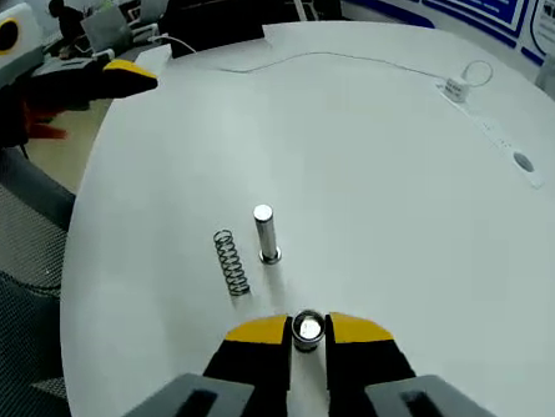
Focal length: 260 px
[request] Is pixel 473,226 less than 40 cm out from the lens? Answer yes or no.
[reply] yes
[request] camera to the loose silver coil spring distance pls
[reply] 19.4 cm
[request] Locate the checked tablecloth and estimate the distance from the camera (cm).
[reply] can't see any checked tablecloth
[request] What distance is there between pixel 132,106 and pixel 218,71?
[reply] 16.7 cm
